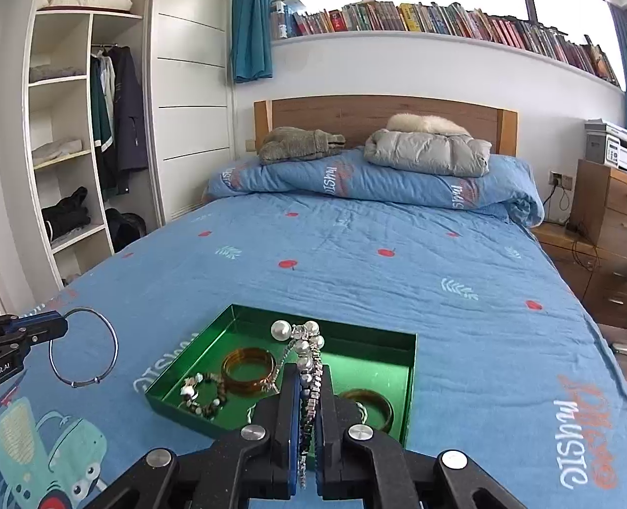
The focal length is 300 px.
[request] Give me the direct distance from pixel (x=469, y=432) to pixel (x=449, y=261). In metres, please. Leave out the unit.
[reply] 0.520
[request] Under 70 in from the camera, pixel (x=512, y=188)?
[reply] Yes.
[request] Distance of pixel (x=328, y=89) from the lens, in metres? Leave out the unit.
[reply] 1.644
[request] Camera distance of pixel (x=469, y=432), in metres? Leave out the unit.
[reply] 0.273
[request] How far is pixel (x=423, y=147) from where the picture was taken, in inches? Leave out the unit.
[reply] 45.4
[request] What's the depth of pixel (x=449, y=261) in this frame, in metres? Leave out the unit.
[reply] 0.729
